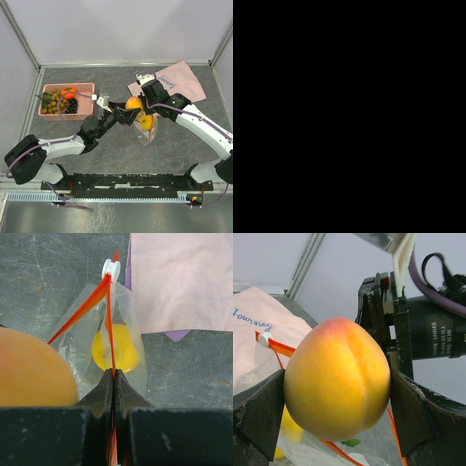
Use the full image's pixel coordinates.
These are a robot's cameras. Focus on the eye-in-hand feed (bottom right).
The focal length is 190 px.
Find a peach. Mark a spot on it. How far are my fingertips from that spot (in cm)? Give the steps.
Where the fingertips would meet: pixel (337, 373), depth ≈ 14.9 cm
Peach: pixel (338, 378), depth ≈ 11.0 cm
Ahead = object depth − fingertip depth = 11.0 − 14.9 = -3.9 cm
Right of the fingertips ≈ 0.1 cm
Down from the fingertips ≈ -0.2 cm
Total distance = √(ahead² + right² + down²) = √((-3.9)² + 0.1² + (-0.2)²) = 3.9 cm
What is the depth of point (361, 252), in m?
0.674
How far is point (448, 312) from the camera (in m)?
0.144
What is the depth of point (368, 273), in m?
0.678
